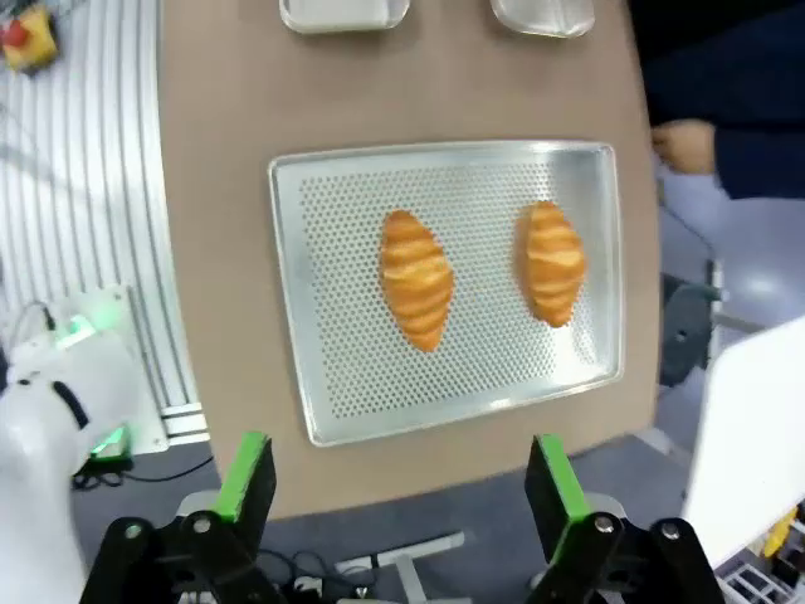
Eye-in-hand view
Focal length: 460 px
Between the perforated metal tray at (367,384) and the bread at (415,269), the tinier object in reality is the bread.
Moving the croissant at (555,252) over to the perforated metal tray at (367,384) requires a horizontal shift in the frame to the left.
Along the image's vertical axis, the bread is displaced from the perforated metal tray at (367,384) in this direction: up.
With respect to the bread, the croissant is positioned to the right in the frame.
